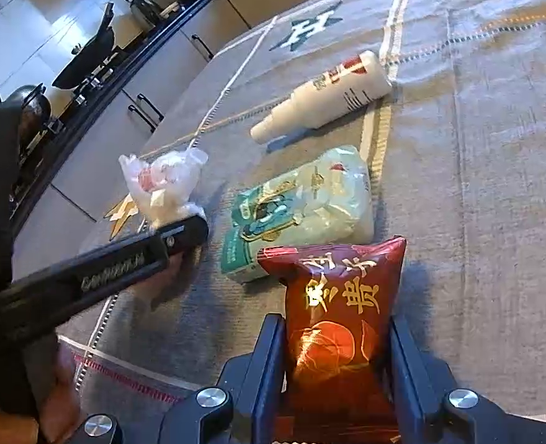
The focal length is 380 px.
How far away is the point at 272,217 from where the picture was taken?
18.1 cm

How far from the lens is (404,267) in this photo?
5.73 inches

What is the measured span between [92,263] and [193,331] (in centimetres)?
7.8

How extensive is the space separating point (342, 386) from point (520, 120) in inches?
5.75

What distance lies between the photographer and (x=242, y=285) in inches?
7.83

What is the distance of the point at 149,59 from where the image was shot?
1197 mm

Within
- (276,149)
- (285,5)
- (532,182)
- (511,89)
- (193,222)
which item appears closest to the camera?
(532,182)

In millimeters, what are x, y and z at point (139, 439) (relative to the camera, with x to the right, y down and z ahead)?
(-31, 47, 70)

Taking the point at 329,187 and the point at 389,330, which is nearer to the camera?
the point at 389,330

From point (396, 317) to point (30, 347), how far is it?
0.138 m

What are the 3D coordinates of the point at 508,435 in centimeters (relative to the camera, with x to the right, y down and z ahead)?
(4.5, 4.3, 5.6)

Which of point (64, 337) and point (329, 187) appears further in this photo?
point (64, 337)

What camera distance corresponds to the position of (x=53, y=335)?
0.449 feet

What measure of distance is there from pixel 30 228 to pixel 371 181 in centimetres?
95.8

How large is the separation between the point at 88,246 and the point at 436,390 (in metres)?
0.391

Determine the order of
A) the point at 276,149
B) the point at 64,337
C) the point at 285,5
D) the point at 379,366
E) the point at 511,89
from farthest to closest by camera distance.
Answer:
the point at 285,5, the point at 64,337, the point at 276,149, the point at 511,89, the point at 379,366

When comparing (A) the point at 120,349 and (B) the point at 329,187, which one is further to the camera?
(A) the point at 120,349

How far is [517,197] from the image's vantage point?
12.9 centimetres

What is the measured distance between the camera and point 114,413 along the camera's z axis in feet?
0.657

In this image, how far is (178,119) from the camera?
467 mm

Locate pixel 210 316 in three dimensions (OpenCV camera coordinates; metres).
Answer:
(-0.035, 0.051, 0.200)

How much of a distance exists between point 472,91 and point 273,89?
20.1cm

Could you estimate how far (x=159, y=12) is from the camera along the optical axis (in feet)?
5.499
